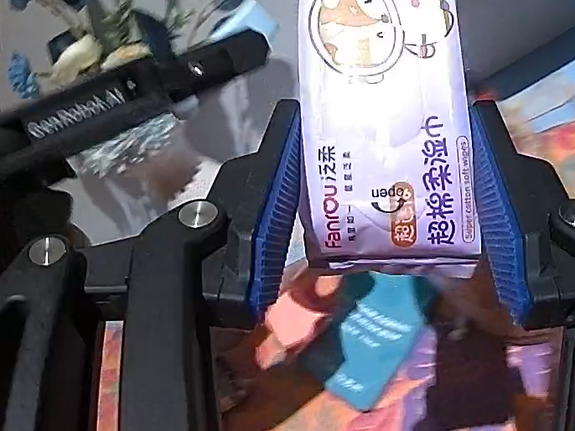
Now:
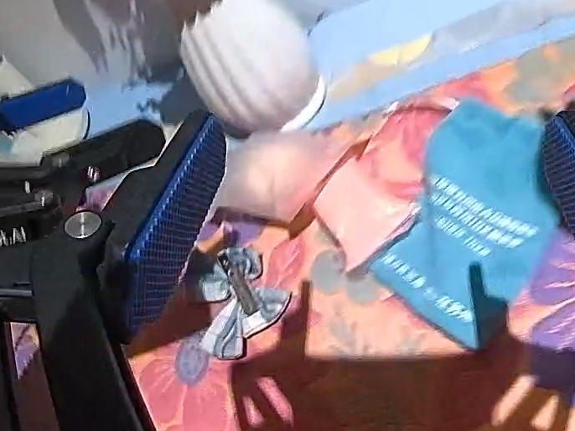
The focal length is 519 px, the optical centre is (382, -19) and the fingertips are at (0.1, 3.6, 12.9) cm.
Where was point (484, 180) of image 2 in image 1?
[380, 295]
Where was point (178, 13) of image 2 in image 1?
[164, 194]
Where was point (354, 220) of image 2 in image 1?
[290, 328]
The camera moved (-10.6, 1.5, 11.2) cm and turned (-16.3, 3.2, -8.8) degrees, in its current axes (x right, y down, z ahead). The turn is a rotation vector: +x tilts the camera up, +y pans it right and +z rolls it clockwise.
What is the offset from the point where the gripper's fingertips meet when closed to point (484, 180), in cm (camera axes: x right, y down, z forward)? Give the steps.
In image 1: (380, 295)
Lens distortion: too large to triangulate
Depth by eye ≈ 26.5 cm
Right of the camera ≈ 5.6 cm
Down from the camera ≈ 10.9 cm
Offset = (right, down, depth) − fingertips = (5.6, 10.9, 26.5) − (0.1, 3.6, 12.9) = (5.5, 7.3, 13.6) cm
Between the fingers? no
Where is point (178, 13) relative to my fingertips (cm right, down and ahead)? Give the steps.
In image 1: (164, 194)
Lens distortion: too large to triangulate
Depth by eye ≈ 32.3 cm
Right of the camera ≈ -13.4 cm
Down from the camera ≈ 2.1 cm
Offset = (right, down, depth) − fingertips = (-13.4, 2.1, 32.3) − (0.1, 3.6, 12.9) = (-13.5, -1.5, 19.4) cm
Between the fingers? no
